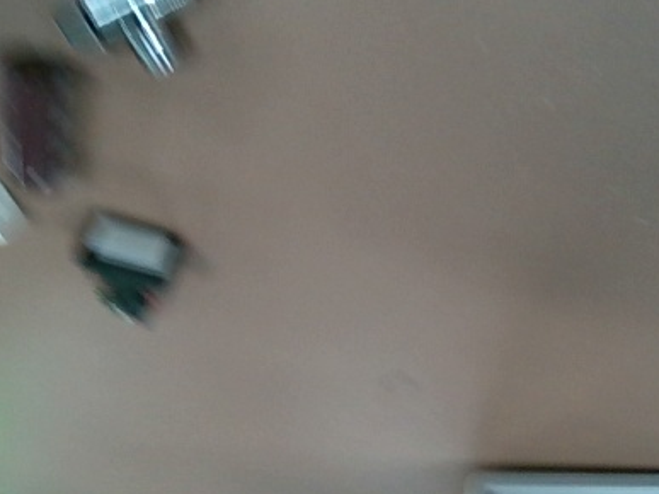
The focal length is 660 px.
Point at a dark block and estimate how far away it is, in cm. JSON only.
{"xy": [40, 120], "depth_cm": 29.8}
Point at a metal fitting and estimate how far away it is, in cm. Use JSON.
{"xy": [130, 12], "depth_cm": 26.8}
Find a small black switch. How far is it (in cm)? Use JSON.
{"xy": [130, 258], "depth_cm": 34.6}
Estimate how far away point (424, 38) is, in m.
0.284
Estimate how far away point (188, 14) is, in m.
0.284
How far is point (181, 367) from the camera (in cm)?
43.5
